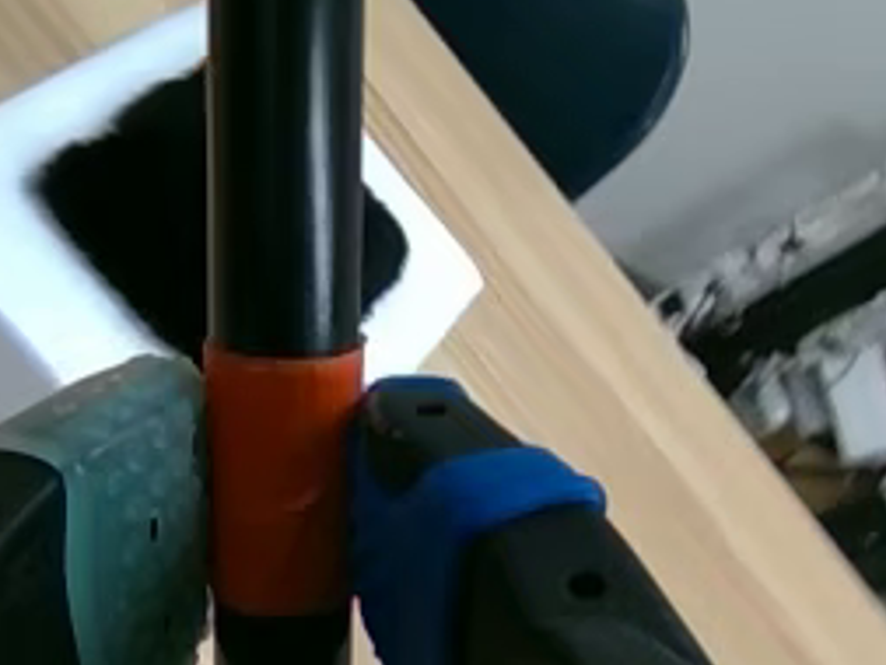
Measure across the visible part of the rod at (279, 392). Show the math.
True span: about 1.3 cm
Edge pixels: (204, 392), (358, 392)
Apparent span = 358 - 204 = 154 px
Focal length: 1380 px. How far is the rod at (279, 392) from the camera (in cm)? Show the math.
Depth = focal length * true span / apparent span = 1380 * 1.3 / 154 = 11.6 cm
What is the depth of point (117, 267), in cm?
29.7
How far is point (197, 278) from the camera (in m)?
0.31
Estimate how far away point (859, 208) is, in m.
1.93
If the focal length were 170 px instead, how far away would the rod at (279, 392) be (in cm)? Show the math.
Depth = focal length * true span / apparent span = 170 * 1.3 / 154 = 1.4 cm
